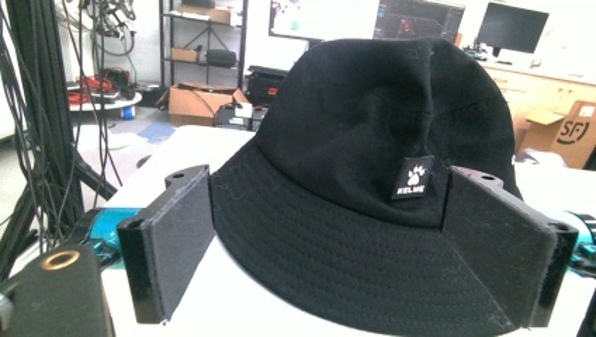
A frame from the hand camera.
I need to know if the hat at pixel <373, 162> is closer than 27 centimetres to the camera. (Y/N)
Y

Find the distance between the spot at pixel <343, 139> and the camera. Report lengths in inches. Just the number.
8.8

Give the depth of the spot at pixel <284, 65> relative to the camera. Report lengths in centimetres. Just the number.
307.5

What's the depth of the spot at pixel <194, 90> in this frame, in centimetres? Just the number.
252.4

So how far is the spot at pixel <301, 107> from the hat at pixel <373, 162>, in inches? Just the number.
3.1

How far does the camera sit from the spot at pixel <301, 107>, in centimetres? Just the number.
25.3

